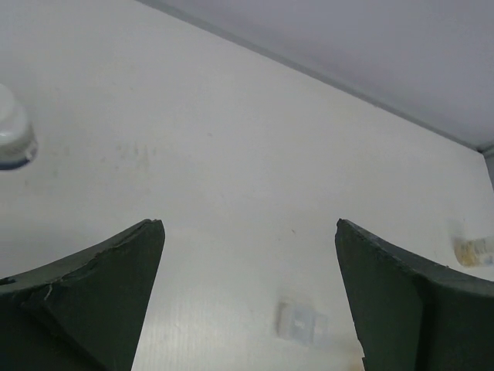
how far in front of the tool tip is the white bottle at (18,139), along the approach 11.2 cm
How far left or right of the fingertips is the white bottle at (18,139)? Left by 19.8 cm
